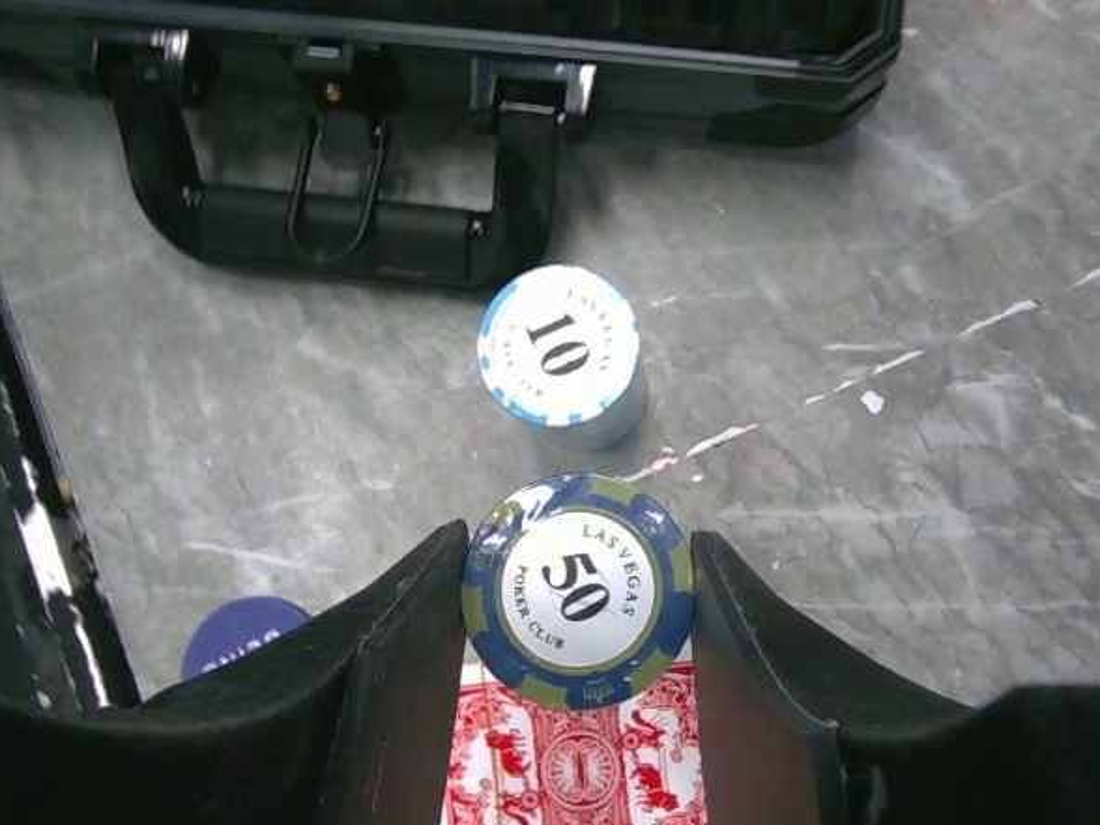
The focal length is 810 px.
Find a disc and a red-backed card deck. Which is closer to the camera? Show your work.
Disc: at (577, 597), depth: about 13.7 cm
Red-backed card deck: at (577, 803), depth: about 23.3 cm
Depths: 13.7 < 23.3
Closer to the camera: disc
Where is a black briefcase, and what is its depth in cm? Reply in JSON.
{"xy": [726, 70], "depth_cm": 22.2}
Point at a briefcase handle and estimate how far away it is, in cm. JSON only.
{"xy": [290, 232], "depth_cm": 24.8}
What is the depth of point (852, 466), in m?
0.26
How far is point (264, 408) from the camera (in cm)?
27.1
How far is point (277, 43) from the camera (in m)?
0.23
